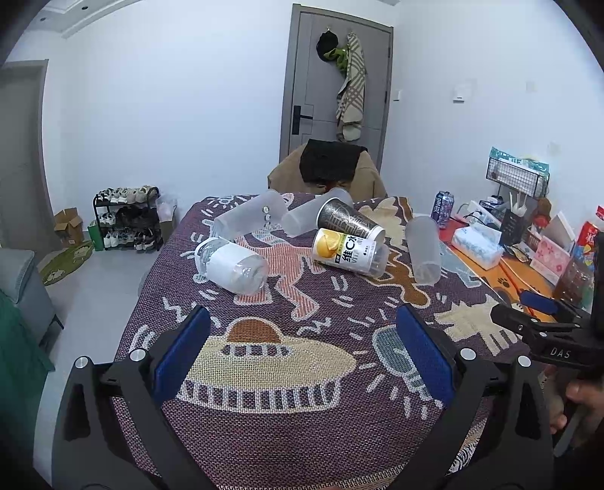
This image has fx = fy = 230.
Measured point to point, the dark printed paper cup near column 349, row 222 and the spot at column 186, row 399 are 16.4 in apart.
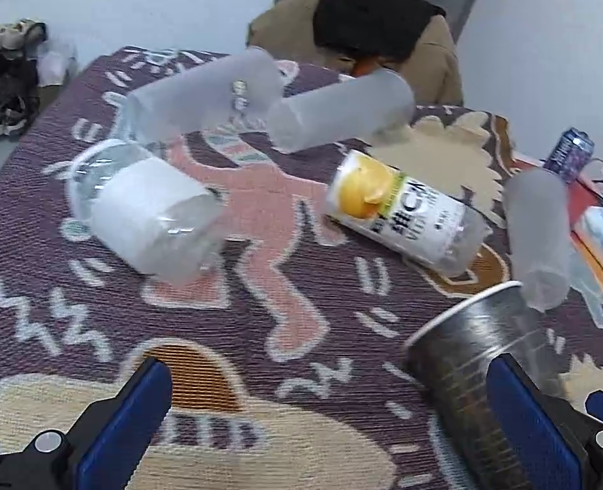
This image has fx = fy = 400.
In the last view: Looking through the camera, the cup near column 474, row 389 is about 7.7 in away.
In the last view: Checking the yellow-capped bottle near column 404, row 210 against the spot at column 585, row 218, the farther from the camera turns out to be the spot at column 585, row 218.
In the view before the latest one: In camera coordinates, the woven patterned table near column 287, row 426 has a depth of 6.8 in.
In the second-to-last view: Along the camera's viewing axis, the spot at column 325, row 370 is 9.3 in out.
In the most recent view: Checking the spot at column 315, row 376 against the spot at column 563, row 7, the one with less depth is the spot at column 315, row 376.
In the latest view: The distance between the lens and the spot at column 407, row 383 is 9.6 in.
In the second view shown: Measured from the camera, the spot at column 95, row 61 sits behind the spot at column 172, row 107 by 2.5 in.
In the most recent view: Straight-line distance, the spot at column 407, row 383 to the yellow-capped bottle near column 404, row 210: 5.2 in.
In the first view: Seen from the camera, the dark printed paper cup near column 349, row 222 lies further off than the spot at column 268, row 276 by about 3.1 in.
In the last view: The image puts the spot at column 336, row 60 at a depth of 38.7 in.
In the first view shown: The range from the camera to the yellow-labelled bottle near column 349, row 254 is 15.1 in.
